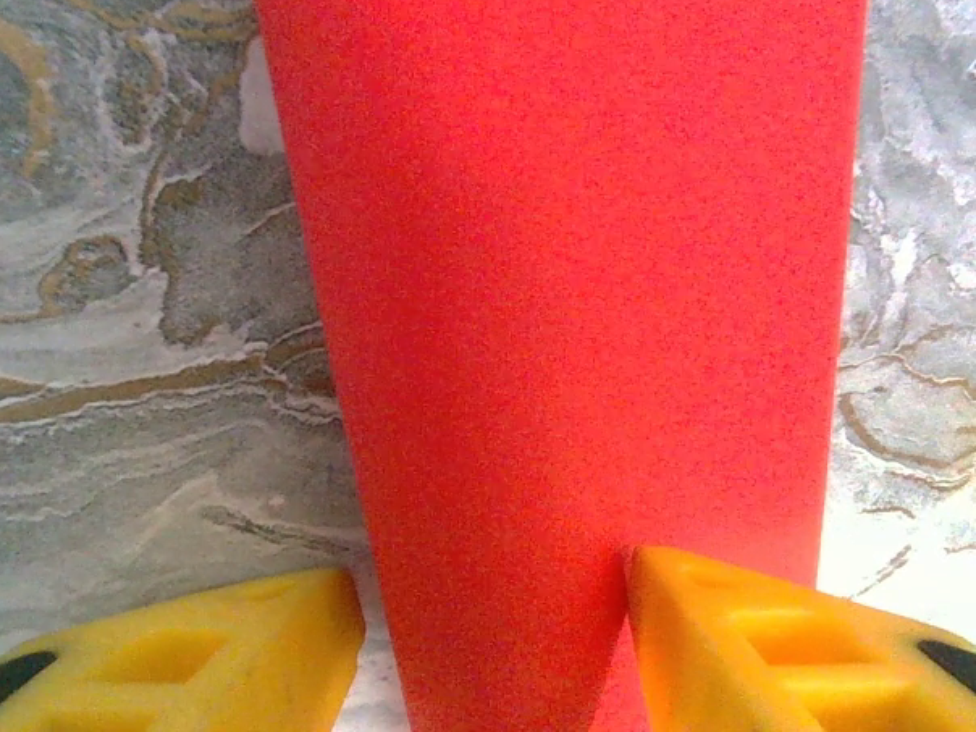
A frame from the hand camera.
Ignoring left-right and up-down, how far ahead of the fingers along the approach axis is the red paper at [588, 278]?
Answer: 1.2 centimetres
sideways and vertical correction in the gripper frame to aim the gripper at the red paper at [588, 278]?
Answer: right 1.5 centimetres, up 4.3 centimetres
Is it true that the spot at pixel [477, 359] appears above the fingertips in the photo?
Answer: yes
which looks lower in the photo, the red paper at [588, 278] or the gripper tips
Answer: the gripper tips
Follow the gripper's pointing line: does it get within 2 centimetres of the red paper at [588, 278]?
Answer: no
